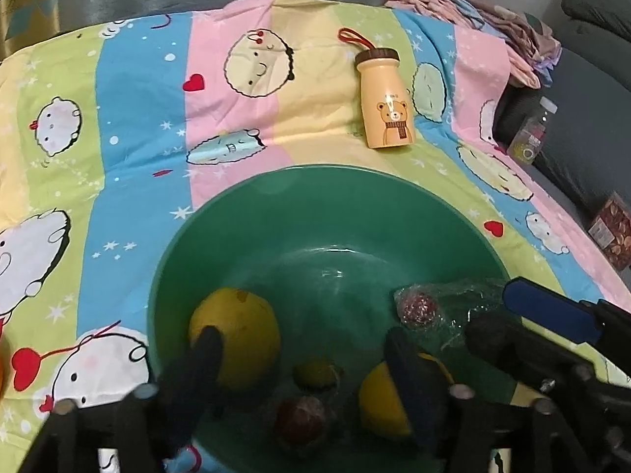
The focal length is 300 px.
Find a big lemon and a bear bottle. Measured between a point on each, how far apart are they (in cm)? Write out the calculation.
Big lemon: pixel (245, 318), depth ≈ 16.0 cm
Bear bottle: pixel (386, 110), depth ≈ 34.6 cm
Offset in the image plane ≈ 26.0 cm
Depth offset = 34.6 − 16.0 = 18.6 cm
Straight-line distance = √(offset in the image plane² + depth offset²) = √(26.0² + 18.6²) = 32.0 cm
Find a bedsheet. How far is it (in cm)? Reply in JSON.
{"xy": [59, 172], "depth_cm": 28.7}
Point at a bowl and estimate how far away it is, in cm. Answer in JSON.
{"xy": [324, 241], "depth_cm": 24.5}
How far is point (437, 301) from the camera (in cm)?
19.5
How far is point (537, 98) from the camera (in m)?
0.438
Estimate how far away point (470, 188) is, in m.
0.365
